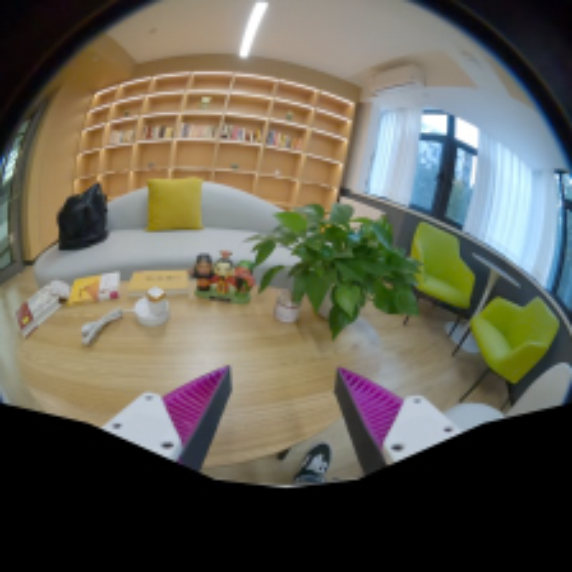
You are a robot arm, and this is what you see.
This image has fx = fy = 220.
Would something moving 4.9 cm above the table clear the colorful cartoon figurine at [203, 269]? No.
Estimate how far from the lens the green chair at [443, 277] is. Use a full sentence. The green chair at [443, 277] is at a depth of 170.9 cm.
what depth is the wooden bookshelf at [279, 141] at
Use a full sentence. The distance between the lens and the wooden bookshelf at [279, 141] is 254.8 cm.
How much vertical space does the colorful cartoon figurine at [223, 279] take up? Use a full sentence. The colorful cartoon figurine at [223, 279] rises 12.7 cm from the table.
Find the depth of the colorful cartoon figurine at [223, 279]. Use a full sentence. The estimated depth of the colorful cartoon figurine at [223, 279] from the camera is 64.6 cm.
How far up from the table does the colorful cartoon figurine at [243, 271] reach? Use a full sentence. In this pose, the height of the colorful cartoon figurine at [243, 271] is 11.0 cm.
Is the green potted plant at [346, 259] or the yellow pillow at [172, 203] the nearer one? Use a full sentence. Of the yellow pillow at [172, 203] and the green potted plant at [346, 259], the one nearer the lens is the green potted plant.
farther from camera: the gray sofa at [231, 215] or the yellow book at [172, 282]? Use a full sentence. Seen from the camera, of the gray sofa at [231, 215] and the yellow book at [172, 282] the further one is the gray sofa.
